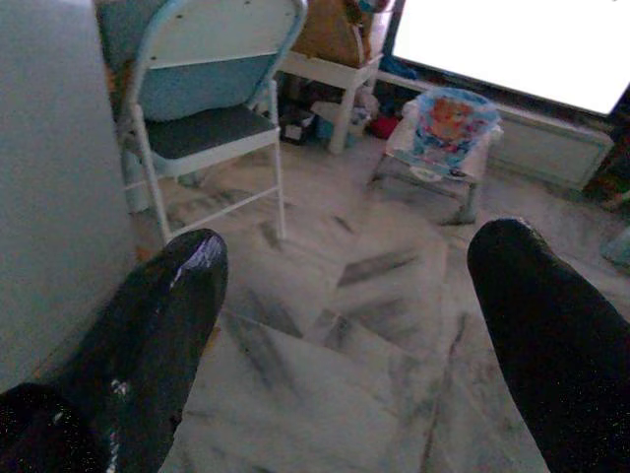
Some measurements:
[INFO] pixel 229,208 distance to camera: 1.087m.
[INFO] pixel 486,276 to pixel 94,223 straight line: 0.695m.
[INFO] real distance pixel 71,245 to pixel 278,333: 0.548m.
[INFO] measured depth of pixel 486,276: 0.093m.
